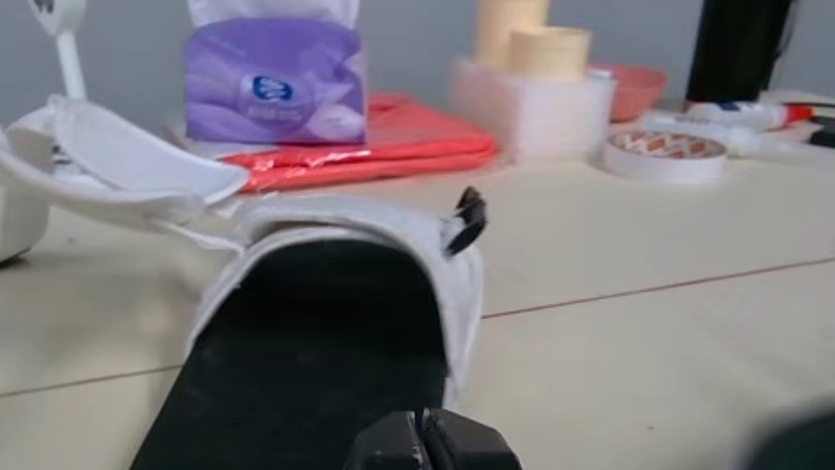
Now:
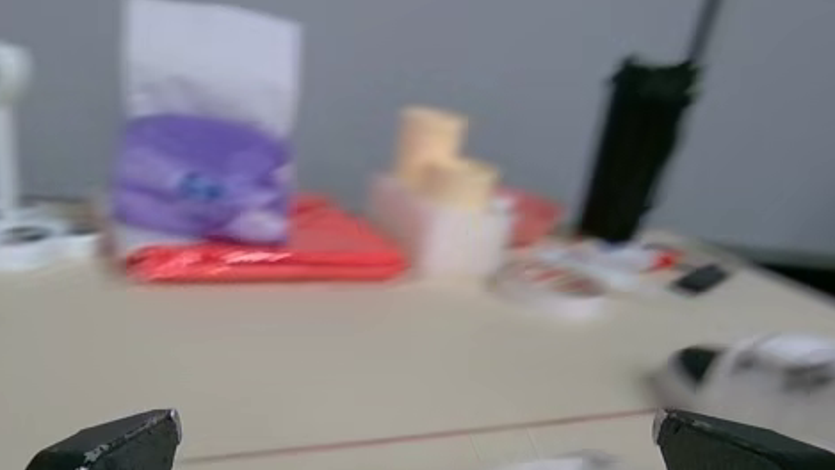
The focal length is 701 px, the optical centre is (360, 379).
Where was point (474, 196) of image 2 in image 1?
[567, 65]
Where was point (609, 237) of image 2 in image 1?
[731, 97]
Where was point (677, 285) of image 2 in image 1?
[815, 139]
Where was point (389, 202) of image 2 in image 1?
[473, 86]
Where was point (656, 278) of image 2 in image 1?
[788, 134]
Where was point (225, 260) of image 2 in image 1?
[303, 164]
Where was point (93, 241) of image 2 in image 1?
hidden
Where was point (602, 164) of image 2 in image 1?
[716, 12]
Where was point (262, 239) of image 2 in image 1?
[341, 137]
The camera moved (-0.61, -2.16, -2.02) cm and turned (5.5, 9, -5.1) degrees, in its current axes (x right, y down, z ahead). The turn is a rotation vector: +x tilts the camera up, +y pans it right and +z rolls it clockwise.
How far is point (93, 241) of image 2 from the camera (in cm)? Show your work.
In image 1: hidden, so can't triangulate
Depth ≈ 47.9 cm
